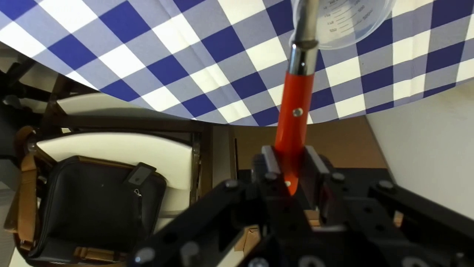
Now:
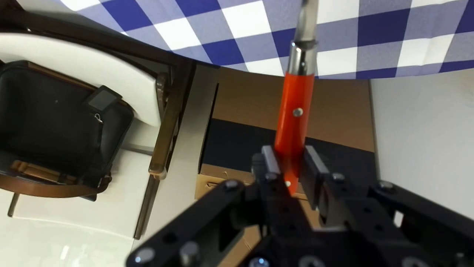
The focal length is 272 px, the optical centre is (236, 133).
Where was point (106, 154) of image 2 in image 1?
[147, 225]
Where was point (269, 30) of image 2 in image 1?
hidden
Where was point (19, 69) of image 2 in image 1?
[72, 164]
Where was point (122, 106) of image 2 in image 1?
[156, 177]
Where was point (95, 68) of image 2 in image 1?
[136, 149]
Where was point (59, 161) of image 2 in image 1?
[109, 240]
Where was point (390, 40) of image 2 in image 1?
[385, 84]
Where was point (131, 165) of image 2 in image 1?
hidden
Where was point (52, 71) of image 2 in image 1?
[97, 159]
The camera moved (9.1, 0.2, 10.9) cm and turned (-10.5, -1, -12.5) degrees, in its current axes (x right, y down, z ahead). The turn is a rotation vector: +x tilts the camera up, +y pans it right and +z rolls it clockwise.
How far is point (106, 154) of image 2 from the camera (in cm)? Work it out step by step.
In image 1: (147, 225)
Lens distortion: small
With the camera's turn undone = (147, 225) rotated by (10.5, 1, 12.5) degrees = (144, 152)
Parallax in x = 144 − 106 = 38 px
Pixels from centre = 144 − 236 = -92 px
Depth = (focal length × move right − pixels from centre × move ahead) ÷ parallax = (272 × 9.1 − (-92) × 10.9) ÷ 38 = (2475.2 − (-1002.8)) ÷ 38 = 3478 ÷ 38 = 91.5 cm
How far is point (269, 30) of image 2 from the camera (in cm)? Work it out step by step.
In image 1: hidden, so can't triangulate
Estimated depth ≈ 30.4 cm
